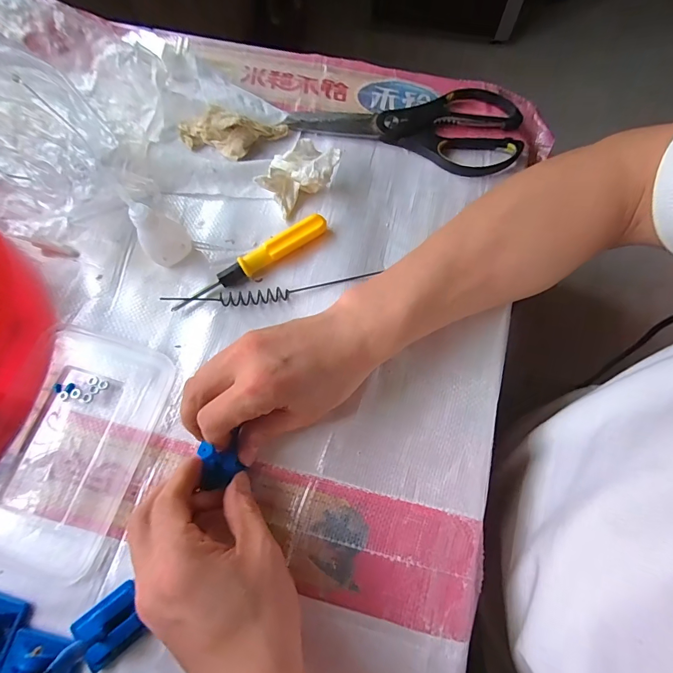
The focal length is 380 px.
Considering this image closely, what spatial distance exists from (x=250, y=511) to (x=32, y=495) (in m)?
0.17

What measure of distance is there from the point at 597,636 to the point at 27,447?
0.40m

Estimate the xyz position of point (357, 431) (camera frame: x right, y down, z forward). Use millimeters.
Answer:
(16, 72, 288)

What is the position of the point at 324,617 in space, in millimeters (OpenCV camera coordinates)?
(-8, 185, 251)

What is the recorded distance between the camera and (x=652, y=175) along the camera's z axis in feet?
0.81

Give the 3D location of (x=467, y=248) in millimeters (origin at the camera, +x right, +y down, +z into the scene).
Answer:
(91, -61, 265)

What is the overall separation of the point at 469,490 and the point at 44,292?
0.38 metres

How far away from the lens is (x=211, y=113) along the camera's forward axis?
1.117 ft

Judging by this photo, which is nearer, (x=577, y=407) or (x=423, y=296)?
(x=423, y=296)

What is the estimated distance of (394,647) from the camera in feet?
0.80

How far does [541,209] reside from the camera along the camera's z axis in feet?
0.88

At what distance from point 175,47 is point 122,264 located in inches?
10.40

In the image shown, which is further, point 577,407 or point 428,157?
point 428,157

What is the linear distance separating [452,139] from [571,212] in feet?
0.46

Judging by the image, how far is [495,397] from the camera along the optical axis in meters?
0.29

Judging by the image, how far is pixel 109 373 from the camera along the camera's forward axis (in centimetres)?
30.1

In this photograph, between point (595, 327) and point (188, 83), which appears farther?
point (595, 327)

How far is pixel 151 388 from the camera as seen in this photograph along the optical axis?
0.986 ft

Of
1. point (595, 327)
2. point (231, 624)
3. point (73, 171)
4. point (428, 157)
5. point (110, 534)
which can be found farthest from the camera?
point (595, 327)

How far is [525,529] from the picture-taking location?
0.29 m

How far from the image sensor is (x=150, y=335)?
12.40 inches

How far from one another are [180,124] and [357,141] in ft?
0.56

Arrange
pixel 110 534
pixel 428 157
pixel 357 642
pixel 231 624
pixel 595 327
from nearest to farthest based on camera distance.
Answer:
1. pixel 231 624
2. pixel 357 642
3. pixel 110 534
4. pixel 428 157
5. pixel 595 327
